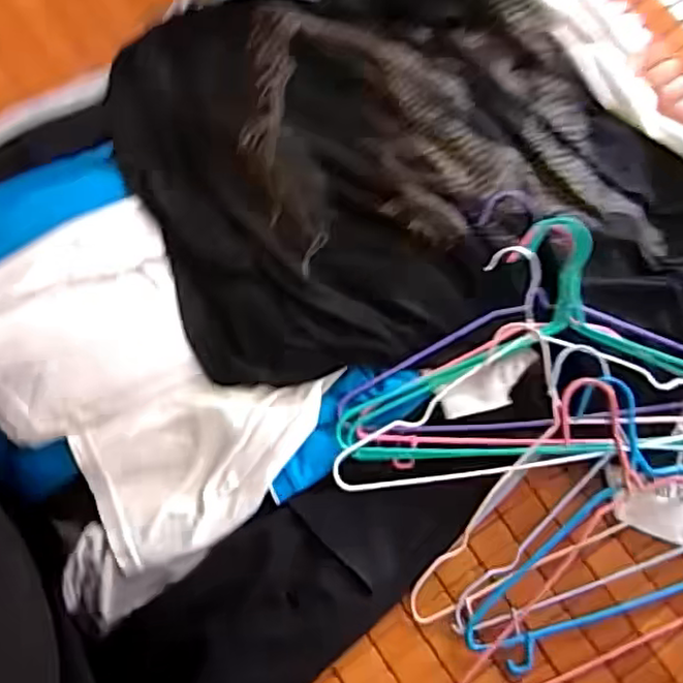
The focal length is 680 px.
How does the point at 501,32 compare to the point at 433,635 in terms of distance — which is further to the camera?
the point at 501,32

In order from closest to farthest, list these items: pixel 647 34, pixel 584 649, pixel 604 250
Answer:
pixel 584 649 < pixel 604 250 < pixel 647 34

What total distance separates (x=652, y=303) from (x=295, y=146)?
15.10 inches

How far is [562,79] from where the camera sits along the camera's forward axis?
72.3cm

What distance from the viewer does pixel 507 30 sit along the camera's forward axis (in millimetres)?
724

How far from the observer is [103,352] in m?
0.624

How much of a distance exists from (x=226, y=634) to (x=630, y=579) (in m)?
0.360

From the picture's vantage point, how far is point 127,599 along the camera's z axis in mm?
589

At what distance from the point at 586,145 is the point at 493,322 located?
23.5cm

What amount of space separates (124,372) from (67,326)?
70 mm

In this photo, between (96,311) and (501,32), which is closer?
(96,311)

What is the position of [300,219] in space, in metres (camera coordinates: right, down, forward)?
(-0.041, -0.120, 0.677)

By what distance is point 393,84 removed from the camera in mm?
701

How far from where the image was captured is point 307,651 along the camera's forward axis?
561 mm

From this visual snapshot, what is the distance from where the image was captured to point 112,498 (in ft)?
1.967

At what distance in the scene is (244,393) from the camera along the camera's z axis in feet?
2.036

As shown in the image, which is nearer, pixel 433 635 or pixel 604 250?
pixel 433 635

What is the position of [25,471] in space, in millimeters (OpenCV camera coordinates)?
(-284, 117, 609)

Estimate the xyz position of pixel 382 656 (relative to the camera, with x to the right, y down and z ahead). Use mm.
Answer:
(36, 274, 585)

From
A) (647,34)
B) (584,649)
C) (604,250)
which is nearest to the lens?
(584,649)

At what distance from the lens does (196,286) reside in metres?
0.653

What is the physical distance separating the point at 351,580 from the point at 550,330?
29.0 cm

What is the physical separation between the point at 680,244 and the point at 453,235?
245 mm
